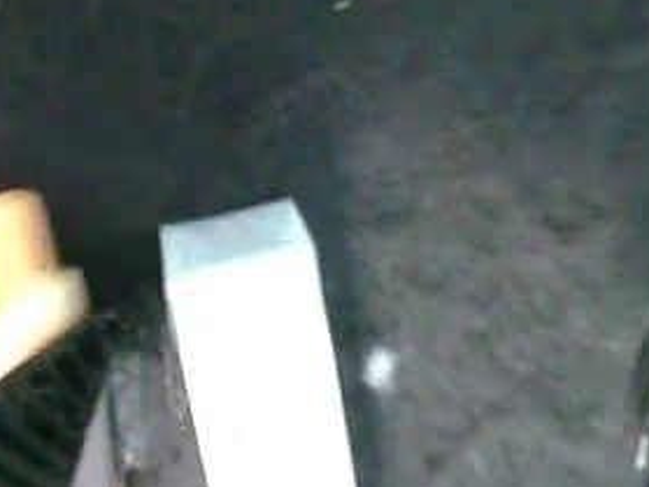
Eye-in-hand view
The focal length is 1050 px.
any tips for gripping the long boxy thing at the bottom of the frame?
Line the jaws up with its two long parallel sides and close gently until they sit flat against it.
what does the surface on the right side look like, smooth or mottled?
It looks mottled, with uneven dark and lighter grey patches.
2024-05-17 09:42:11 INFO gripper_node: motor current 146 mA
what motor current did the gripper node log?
The gripper node logged a motor current of 146 mA.
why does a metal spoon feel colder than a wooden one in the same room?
Metal conducts heat away from your hand faster than wood, so it feels colder even at the same temperature.
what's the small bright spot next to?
It's just to the right of the white block.
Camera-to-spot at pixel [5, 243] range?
123 mm
